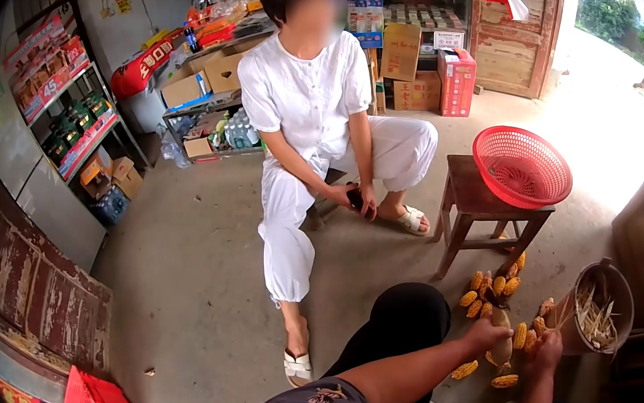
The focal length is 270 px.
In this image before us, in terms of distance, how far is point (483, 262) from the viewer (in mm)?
977

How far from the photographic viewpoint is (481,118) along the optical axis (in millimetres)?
1680

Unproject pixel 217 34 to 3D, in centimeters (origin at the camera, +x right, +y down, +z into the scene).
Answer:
(-71.3, -104.6, 139.5)

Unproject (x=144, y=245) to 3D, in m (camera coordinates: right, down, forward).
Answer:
(-1.175, 0.276, 1.465)

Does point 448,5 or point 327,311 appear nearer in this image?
point 327,311

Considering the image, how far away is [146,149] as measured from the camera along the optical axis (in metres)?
2.328

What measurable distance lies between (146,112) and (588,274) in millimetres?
3318

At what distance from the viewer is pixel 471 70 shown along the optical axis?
1359mm

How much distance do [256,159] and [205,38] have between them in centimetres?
93.4

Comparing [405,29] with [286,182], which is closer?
[286,182]

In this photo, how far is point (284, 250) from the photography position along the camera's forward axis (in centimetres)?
79.1

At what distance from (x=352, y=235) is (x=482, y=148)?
2.245ft

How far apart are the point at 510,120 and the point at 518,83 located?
463 mm

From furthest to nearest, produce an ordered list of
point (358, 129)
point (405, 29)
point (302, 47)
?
1. point (405, 29)
2. point (358, 129)
3. point (302, 47)

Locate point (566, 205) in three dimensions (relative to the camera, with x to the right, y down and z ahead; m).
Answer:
(1.406, 0.027, 1.078)

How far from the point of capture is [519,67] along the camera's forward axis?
62.35 inches

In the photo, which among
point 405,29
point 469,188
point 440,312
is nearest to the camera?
point 440,312

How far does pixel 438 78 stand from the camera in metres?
1.582

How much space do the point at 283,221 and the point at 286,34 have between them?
0.559 m

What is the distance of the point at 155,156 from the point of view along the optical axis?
2.192m

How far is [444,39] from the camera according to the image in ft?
4.866

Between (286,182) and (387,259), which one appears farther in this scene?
(387,259)

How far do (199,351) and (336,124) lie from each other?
1.112 m
